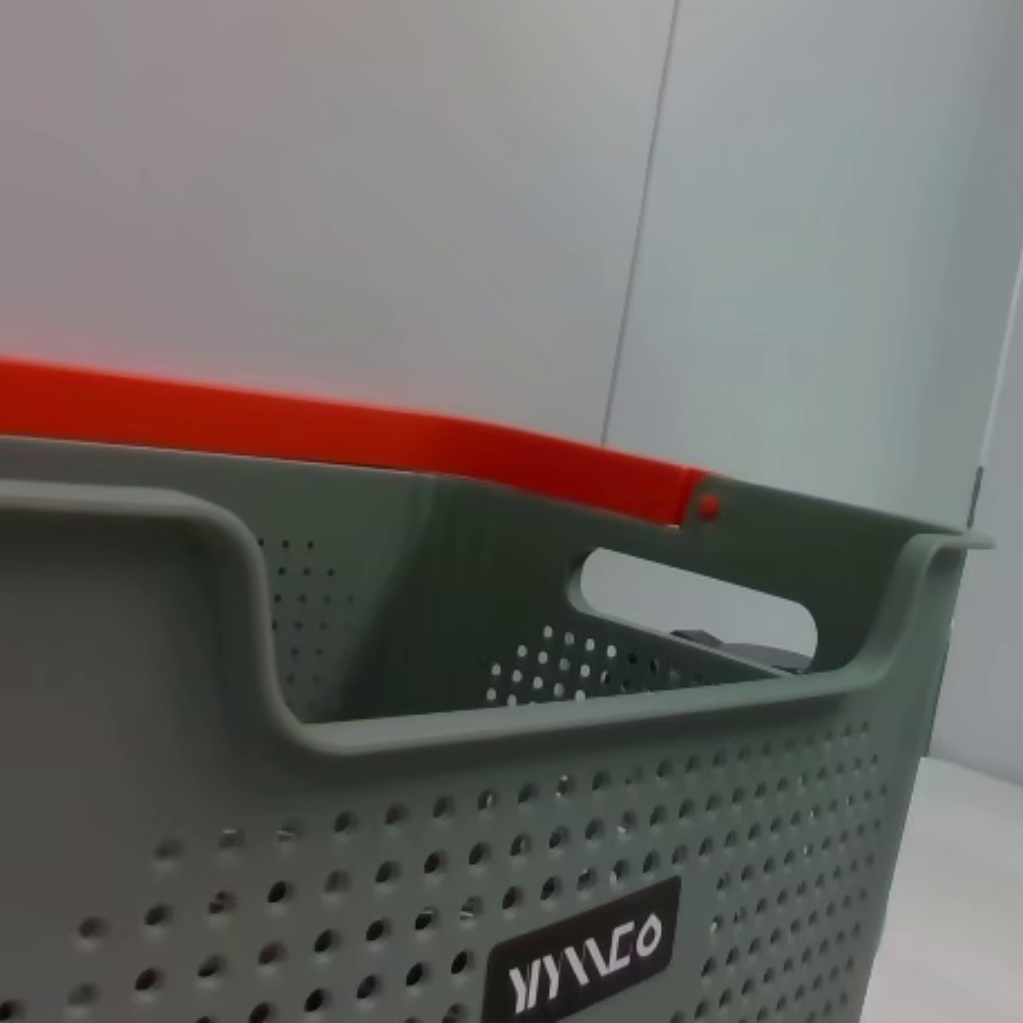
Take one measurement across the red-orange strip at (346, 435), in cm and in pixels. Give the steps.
Physical span ≈ 2.3 cm
Edge pixels: (343, 464), (351, 404)
Apparent span = √((351 - 343)² + (464 - 404)²) = 61 px
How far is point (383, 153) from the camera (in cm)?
51.6
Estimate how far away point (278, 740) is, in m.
0.208
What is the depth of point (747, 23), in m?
0.663
